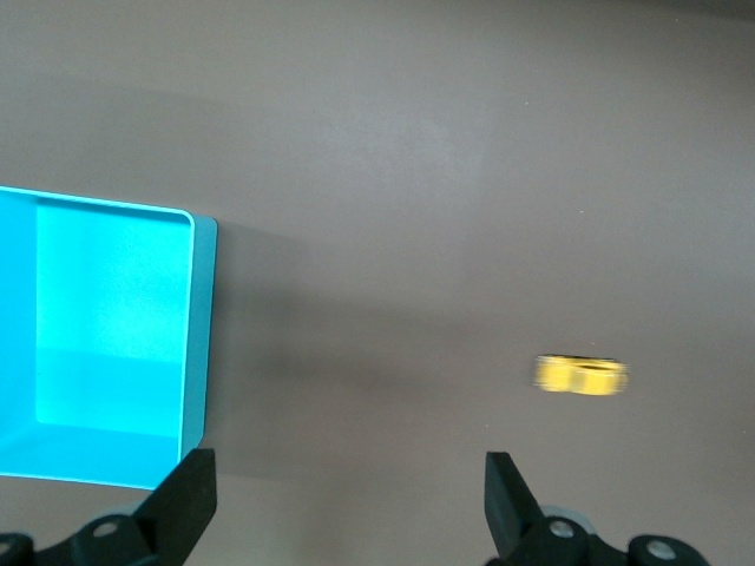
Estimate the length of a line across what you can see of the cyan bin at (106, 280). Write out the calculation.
True span ≈ 33.5 cm
Edge pixels: (90, 481), (109, 201)
Span in pixels = √((109 - 90)² + (481 - 201)²) = 281 px
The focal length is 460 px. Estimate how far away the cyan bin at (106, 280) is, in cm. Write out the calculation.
Depth = focal length · true span / span in pixels = 460 · 33.5 / 281 = 54.8 cm
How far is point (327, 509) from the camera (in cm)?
64.1
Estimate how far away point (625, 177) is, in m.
0.577
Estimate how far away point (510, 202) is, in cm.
57.9
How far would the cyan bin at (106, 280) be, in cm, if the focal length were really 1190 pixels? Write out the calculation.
Depth = focal length · true span / span in pixels = 1190 · 33.5 / 281 = 141.9 cm
